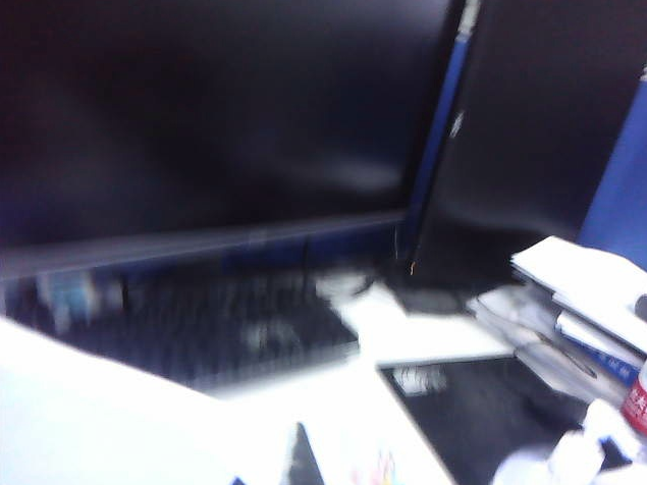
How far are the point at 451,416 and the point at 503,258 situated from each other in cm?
38.0

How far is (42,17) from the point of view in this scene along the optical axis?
12.43 inches

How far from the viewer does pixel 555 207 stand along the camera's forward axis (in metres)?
0.807

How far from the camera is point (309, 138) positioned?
1.739ft

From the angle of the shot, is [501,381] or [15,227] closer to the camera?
[15,227]

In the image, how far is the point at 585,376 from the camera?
0.649 metres

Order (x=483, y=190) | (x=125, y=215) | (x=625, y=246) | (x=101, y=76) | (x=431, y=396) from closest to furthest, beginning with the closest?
1. (x=101, y=76)
2. (x=125, y=215)
3. (x=431, y=396)
4. (x=483, y=190)
5. (x=625, y=246)

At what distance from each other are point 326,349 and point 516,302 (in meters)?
0.409

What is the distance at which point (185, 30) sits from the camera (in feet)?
1.258

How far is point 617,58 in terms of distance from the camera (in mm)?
703

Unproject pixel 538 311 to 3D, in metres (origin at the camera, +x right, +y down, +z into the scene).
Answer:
(0.343, 0.110, 0.733)

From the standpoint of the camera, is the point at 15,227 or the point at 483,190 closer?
the point at 15,227

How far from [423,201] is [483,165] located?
0.106 m

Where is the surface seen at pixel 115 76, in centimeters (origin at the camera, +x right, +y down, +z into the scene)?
(-16.1, -12.8, 36.4)

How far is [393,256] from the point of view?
82.7 cm

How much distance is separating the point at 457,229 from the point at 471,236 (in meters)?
0.034

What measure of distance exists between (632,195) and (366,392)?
0.602m

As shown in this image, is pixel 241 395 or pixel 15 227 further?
pixel 241 395

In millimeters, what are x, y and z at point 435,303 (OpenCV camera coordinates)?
(190, 103, 781)

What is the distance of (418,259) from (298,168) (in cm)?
31.7

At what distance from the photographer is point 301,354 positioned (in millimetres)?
534

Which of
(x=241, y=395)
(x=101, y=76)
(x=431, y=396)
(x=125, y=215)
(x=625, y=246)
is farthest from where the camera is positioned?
(x=625, y=246)

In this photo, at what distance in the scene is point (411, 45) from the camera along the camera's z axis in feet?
1.888
